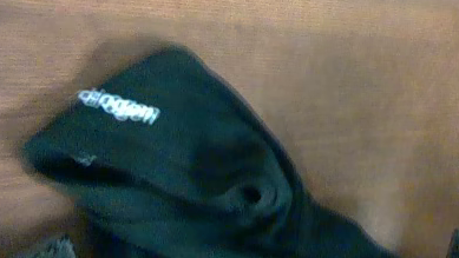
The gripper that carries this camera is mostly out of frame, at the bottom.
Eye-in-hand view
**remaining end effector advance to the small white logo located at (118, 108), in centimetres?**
The small white logo located at (118, 108) is 11.3 cm ahead.

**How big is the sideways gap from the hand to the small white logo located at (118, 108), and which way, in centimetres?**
Approximately 7.7 cm to the left.

